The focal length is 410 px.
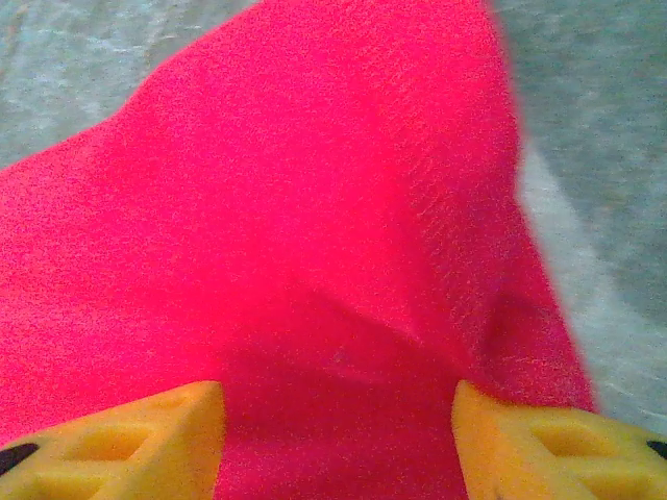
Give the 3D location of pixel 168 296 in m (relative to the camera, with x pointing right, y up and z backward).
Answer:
(-0.047, -0.014, -0.112)

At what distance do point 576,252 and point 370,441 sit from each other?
2.66 inches

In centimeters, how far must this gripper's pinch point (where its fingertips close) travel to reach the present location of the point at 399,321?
2.3

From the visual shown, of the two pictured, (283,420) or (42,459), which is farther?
(283,420)

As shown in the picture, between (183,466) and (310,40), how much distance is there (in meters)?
0.099

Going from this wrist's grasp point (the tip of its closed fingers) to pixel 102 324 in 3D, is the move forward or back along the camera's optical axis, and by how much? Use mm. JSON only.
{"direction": "forward", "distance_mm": 22}

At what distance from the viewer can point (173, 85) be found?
109mm

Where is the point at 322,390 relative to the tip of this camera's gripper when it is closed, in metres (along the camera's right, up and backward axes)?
(-0.004, -0.002, -0.012)

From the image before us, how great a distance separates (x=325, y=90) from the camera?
104 millimetres

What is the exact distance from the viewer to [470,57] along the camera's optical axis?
0.096 metres

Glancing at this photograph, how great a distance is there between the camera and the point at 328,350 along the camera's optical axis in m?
0.104

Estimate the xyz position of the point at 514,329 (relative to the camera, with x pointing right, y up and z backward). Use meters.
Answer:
(0.041, -0.019, -0.093)

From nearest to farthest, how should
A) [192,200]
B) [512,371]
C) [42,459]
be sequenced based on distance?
[42,459] → [512,371] → [192,200]

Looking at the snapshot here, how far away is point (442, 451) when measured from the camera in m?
0.099

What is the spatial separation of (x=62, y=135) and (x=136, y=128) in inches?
1.04

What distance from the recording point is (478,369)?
0.089 m

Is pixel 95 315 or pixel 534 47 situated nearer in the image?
pixel 534 47

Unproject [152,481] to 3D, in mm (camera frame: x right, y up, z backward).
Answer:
(-28, -35, -60)

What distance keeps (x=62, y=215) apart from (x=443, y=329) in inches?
4.35

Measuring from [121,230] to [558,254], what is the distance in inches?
4.45

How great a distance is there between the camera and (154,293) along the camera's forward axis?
11.2 cm

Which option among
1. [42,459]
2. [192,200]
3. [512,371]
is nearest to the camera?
[42,459]

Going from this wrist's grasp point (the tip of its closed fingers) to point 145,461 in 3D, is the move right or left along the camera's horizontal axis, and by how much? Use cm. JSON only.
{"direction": "left", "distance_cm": 2.9}

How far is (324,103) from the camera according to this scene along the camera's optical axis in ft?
0.339

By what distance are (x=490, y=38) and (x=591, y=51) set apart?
0.022 meters

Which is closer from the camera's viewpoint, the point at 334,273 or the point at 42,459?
the point at 42,459

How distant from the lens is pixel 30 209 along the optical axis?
0.119 meters
